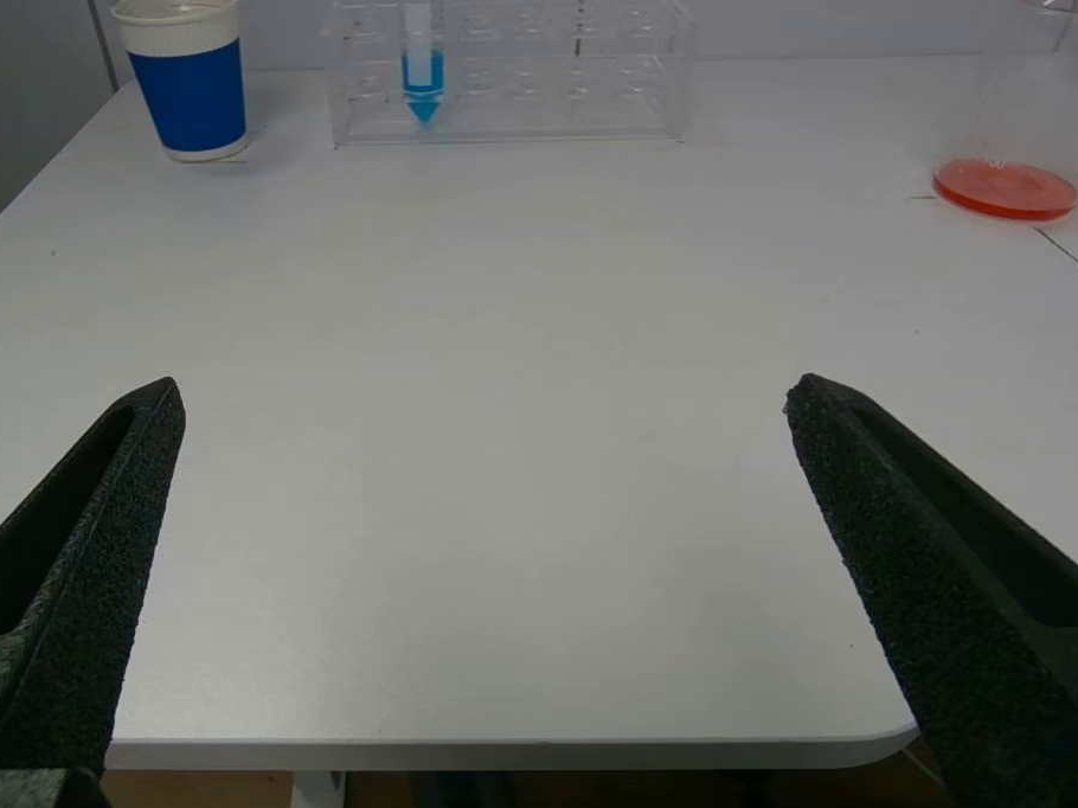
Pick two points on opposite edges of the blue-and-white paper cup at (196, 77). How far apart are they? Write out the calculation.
Physical span: about 6.7 cm
Edges: (139, 82), (242, 74)
Span in the image = sqrt((242 - 139)^2 + (82 - 74)^2) = 103 px
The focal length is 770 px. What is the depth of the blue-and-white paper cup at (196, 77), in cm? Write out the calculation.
Depth = focal length * physical span / span in the image = 770 * 6.7 / 103 = 50.1 cm
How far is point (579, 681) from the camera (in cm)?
23.1
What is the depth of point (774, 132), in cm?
54.0
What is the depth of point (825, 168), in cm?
49.3
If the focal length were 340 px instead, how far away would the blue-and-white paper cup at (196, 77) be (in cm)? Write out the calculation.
Depth = focal length * physical span / span in the image = 340 * 6.7 / 103 = 22.1 cm
